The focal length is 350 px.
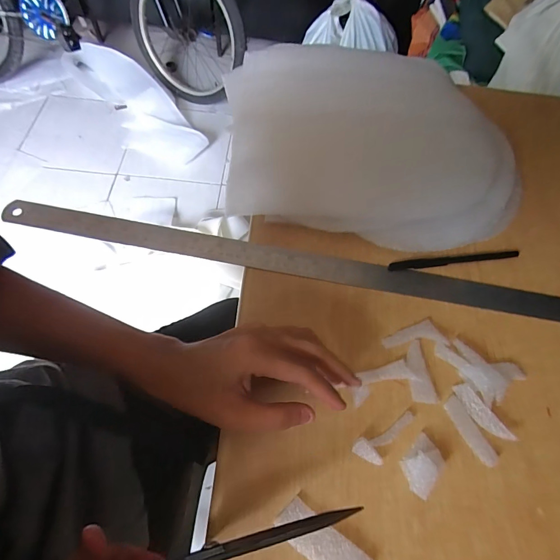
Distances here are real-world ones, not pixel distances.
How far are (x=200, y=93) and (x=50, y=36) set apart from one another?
0.573m

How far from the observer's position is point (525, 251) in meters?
0.386

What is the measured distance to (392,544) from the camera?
0.261 m

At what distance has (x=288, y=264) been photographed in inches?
14.26

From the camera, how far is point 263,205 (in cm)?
36.2

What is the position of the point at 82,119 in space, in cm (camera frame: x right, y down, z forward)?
(-82.6, -66.9, 145.5)

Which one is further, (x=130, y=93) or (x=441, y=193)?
(x=130, y=93)

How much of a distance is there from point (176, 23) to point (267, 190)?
1473 mm

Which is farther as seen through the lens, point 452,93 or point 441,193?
point 452,93

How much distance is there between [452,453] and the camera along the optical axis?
0.953 feet

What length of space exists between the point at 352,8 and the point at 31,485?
148.3 cm

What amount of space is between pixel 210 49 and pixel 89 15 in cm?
64.5

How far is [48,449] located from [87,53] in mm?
1677

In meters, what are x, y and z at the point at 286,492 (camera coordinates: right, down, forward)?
(0.005, 0.166, 0.272)

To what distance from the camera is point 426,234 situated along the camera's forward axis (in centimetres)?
37.1

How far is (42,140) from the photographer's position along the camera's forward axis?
1.397 metres

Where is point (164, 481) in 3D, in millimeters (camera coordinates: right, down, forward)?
(-147, 256, 443)

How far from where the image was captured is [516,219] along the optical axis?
39.7cm

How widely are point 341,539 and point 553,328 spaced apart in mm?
285

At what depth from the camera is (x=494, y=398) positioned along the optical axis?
0.308m

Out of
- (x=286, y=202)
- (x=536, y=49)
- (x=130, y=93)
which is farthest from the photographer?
(x=130, y=93)

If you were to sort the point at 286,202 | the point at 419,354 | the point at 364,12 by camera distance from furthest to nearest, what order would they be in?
the point at 364,12 → the point at 286,202 → the point at 419,354
